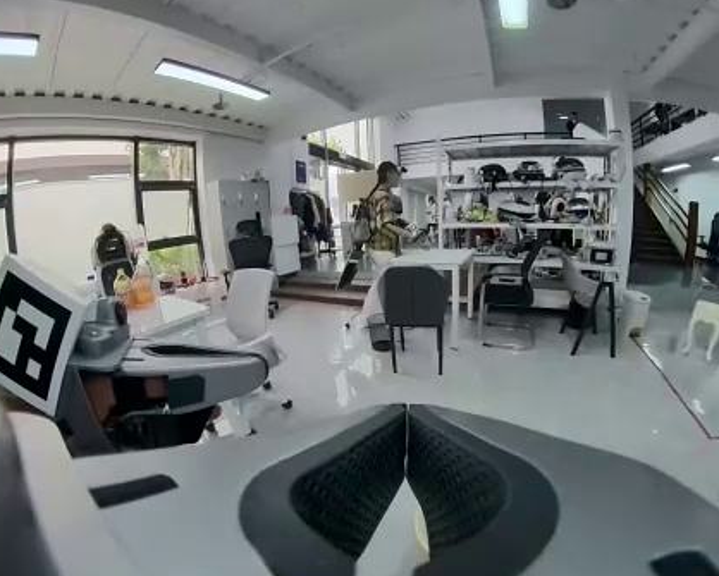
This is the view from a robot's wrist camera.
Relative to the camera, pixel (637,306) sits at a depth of 151.8 centimetres.
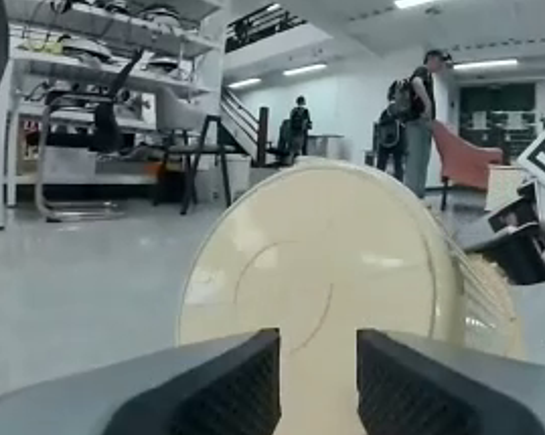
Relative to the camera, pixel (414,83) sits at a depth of 259.8 centimetres.
